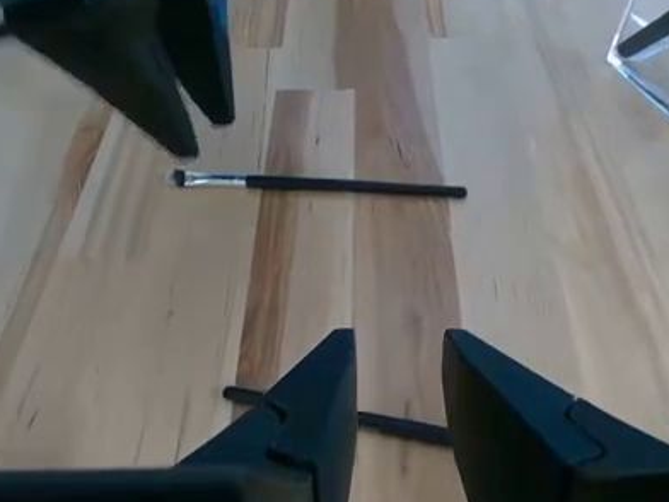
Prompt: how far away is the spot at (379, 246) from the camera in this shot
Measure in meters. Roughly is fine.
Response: Close to 0.24 m.

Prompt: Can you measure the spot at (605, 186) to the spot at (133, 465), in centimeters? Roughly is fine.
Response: They're about 23 cm apart.

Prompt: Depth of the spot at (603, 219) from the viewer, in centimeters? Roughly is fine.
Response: Maybe 25 cm.

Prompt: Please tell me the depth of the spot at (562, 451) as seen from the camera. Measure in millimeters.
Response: Roughly 61 mm.

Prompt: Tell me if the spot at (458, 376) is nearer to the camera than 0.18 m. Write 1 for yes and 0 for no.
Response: 1

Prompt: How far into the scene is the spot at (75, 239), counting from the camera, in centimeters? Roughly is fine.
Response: Looks like 25 cm.

